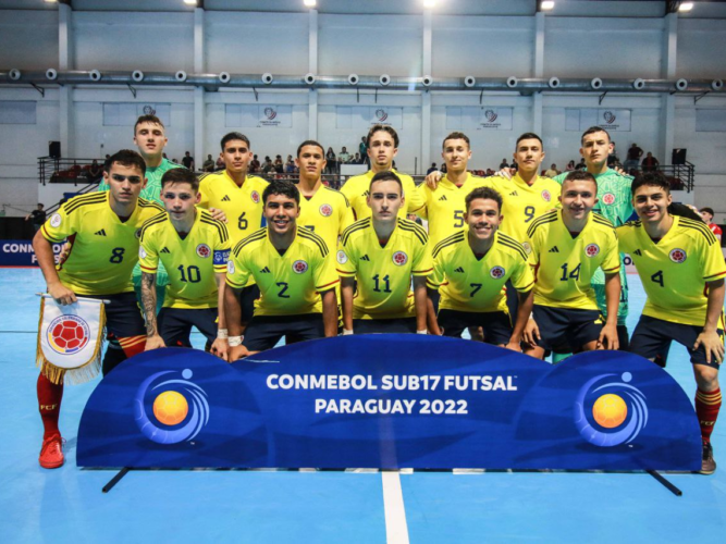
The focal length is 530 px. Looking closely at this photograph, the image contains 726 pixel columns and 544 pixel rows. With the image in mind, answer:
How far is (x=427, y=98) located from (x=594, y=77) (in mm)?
8078

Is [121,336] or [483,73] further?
[483,73]

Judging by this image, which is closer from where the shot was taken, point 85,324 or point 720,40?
point 85,324

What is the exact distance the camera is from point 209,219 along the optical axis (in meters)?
4.87

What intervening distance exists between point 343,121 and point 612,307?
23.0 meters

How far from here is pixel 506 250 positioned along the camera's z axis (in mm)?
4608

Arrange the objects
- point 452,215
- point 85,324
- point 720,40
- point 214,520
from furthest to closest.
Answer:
point 720,40
point 452,215
point 85,324
point 214,520

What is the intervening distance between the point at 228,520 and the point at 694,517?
295 cm

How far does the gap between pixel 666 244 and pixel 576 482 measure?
6.82 feet

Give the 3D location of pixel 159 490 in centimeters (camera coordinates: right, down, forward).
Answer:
(-139, 149, 362)

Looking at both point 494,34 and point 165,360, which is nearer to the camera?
point 165,360

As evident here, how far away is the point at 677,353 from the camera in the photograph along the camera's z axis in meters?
7.81

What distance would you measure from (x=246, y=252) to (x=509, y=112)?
24103mm

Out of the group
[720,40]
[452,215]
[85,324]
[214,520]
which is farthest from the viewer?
[720,40]

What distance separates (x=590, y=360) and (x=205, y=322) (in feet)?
10.6

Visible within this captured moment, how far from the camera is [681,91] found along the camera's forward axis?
24.6 metres

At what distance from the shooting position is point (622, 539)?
3.09 m

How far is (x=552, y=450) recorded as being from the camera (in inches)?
148

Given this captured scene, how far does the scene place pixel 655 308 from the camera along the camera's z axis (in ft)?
14.7

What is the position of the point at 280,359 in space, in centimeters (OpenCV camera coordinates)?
(-58, 61, 369)

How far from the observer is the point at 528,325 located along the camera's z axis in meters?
4.44

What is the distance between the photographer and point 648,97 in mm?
25694

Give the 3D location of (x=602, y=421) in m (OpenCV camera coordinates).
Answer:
(1.70, 1.06, 3.70)
